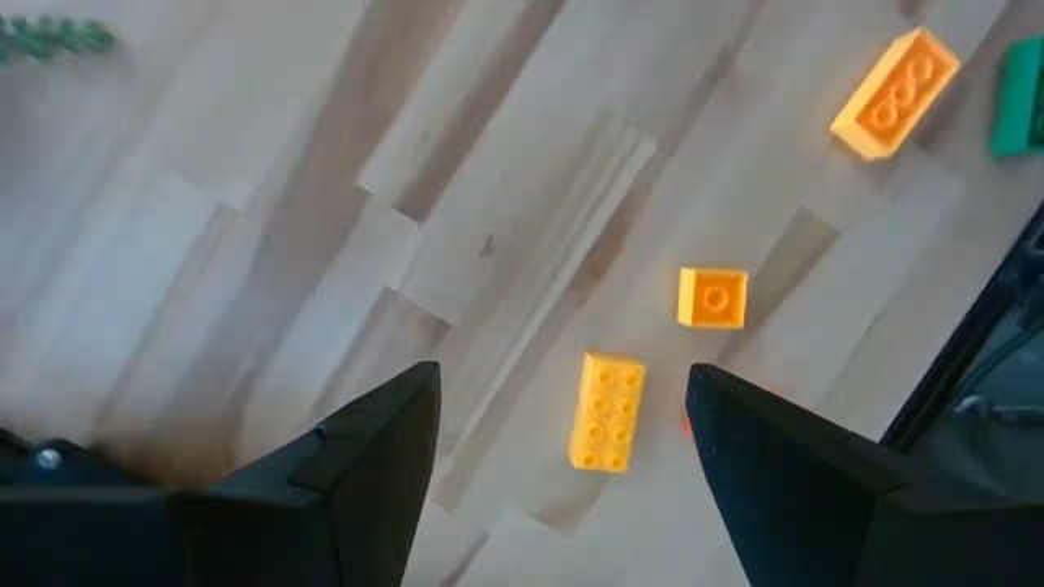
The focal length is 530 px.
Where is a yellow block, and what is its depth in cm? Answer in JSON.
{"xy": [614, 374], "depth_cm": 29.6}
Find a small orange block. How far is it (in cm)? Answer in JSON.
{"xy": [915, 70], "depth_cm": 29.3}
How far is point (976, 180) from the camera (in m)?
0.322
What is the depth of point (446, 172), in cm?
29.6
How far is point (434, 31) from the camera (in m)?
0.288
